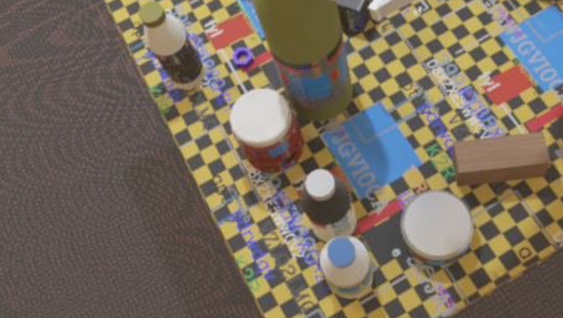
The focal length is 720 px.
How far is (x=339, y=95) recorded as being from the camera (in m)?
0.909

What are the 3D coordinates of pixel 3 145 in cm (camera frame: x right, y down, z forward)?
(-66.2, -3.4, 179.6)

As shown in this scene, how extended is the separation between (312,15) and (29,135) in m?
1.237

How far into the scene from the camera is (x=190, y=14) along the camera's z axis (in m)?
1.052

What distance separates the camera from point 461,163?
33.29 inches

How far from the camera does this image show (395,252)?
2.855ft

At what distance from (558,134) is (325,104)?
0.297 metres

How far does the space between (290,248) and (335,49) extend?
252mm

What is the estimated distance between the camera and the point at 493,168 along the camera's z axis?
836 mm

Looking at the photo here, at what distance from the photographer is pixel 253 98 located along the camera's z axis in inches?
34.19

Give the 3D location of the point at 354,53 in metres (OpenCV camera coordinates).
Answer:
(0.100, -0.145, 0.982)

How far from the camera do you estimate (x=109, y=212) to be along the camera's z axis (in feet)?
5.515

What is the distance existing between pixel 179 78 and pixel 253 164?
0.162 metres

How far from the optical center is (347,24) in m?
0.987
